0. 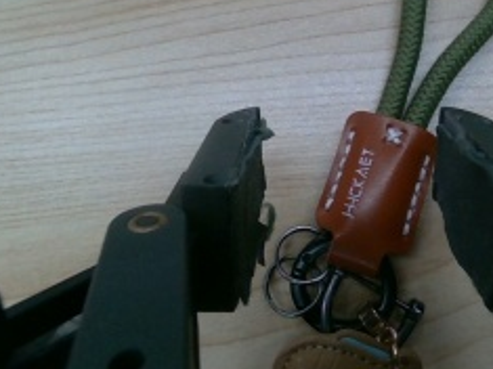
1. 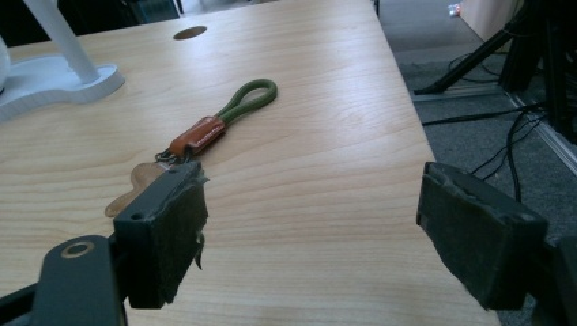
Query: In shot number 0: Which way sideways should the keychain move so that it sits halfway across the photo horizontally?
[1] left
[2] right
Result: [1] left
